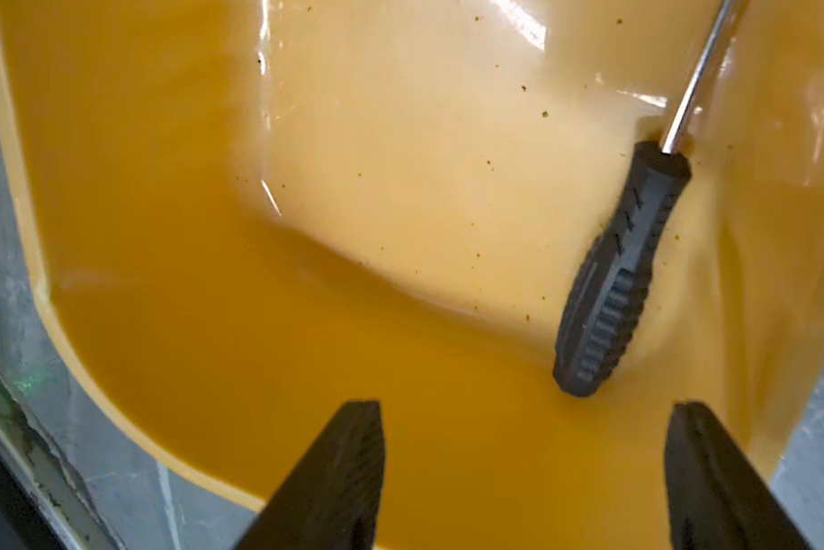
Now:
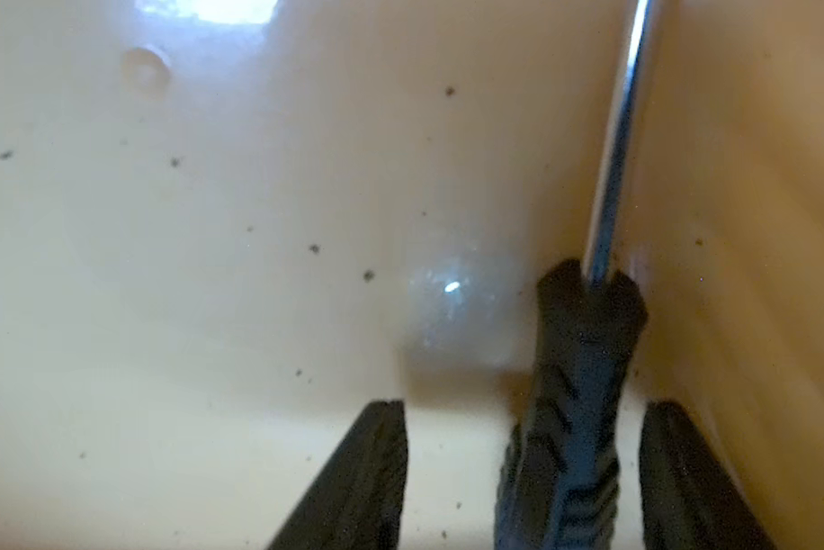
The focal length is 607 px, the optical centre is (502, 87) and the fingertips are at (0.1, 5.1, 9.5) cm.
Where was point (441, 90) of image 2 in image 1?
[615, 19]
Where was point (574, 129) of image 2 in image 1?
[677, 64]
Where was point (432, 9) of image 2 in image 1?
out of view
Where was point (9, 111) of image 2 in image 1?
out of view
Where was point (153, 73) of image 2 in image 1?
out of view
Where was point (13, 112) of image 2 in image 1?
out of view
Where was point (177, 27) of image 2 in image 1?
out of view
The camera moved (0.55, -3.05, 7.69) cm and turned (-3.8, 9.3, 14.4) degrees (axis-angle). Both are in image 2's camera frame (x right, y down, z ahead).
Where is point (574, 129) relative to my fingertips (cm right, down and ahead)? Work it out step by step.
In image 1: (677, 64)
Lens distortion: small
Without the rotation = (677, 64) rotated by (3.8, -9.3, -14.4) degrees = (560, -5)
Shift in y = -5 - 129 = -134 px
Pixels from centre = -5 - 87 = -92 px
Depth = (focal length * move down - pixels from centre * move ahead) / shift = (607 * (-3.05) - (-92) * 7.69) / (-134) = (-1851.35 - (-707.48)) / (-134) = -1143.87 / (-134) = 8.5 cm
Right of the camera = (x - centre x) * depth / focal length = (574 - 502) * 8.5 / 607 = 1.0 cm
Down from the camera = (y - centre y) * depth / focal length = (129 - 87) * 8.5 / 607 = 0.6 cm
From the fingertips = (right, down, depth) - fingertips = (1.0, 0.6, 8.5) - (0.1, 5.1, 9.5) = (0.9, -4.5, -1.0) cm
Between the fingers? no
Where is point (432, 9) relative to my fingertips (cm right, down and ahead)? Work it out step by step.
In image 1: out of view, so can't triangulate
Depth ≈ 8.1 cm
Right of the camera = (x - centre x) * depth / focal length = (432 - 502) * 8.1 / 607 = -0.9 cm
Down from the camera = (y - centre y) * depth / focal length = (9 - 87) * 8.1 / 607 = -1.0 cm
From the fingertips = (right, down, depth) - fingertips = (-0.9, -1.0, 8.1) - (0.1, 5.1, 9.5) = (-1.0, -6.1, -1.4) cm
Between the fingers? no
